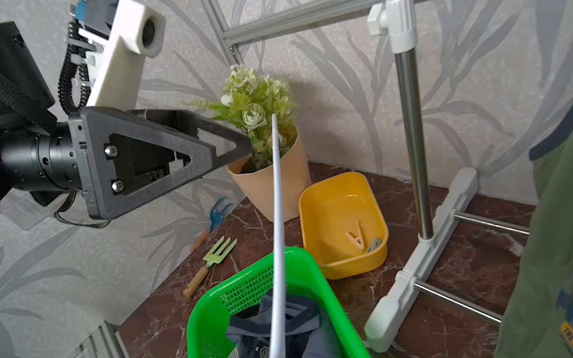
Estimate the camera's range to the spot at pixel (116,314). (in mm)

762 mm

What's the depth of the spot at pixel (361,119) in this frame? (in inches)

28.8 in

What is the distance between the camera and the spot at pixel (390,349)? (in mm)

449 mm

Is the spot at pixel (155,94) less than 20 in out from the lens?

Nope

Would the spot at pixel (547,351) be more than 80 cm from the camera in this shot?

Nope

